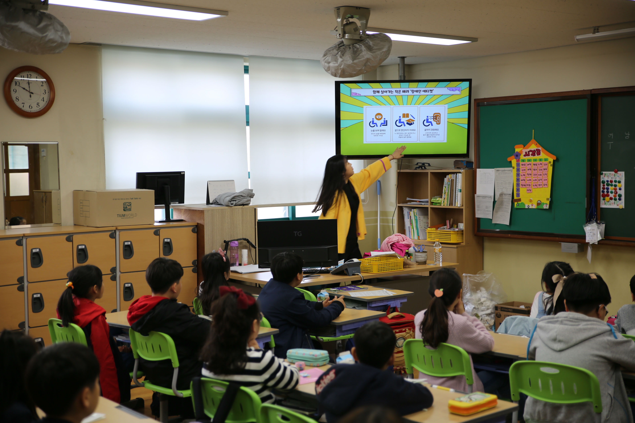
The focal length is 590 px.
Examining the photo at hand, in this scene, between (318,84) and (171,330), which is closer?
(171,330)

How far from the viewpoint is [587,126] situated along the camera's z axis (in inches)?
222

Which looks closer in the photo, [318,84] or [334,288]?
[334,288]

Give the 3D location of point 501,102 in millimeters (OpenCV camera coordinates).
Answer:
(1969, -1167, 6312)

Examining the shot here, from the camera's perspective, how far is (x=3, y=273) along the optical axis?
15.3 feet

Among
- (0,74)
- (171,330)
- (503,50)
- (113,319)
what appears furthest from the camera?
(503,50)

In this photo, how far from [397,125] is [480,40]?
1.26m

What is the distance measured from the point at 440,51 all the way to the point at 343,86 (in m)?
1.11

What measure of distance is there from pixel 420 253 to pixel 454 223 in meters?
1.83

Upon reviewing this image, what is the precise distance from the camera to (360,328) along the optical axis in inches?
81.0

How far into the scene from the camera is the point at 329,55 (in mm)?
4242

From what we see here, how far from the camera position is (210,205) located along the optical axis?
5.80m

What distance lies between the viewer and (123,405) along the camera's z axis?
3.47 metres

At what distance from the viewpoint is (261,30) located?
5.24m

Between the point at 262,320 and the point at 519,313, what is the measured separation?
339cm

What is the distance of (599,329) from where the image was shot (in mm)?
2492

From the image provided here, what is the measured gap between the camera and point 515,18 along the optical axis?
4.89 meters

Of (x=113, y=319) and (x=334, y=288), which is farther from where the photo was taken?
(x=334, y=288)

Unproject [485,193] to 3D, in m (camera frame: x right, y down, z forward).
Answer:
(1.84, -0.20, 6.43)

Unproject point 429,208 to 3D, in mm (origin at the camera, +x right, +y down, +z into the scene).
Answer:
(1279, -37, 6762)

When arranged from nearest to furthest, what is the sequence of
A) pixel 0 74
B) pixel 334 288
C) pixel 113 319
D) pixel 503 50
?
pixel 113 319
pixel 334 288
pixel 0 74
pixel 503 50

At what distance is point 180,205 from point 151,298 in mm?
3075

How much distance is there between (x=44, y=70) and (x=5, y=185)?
1097mm
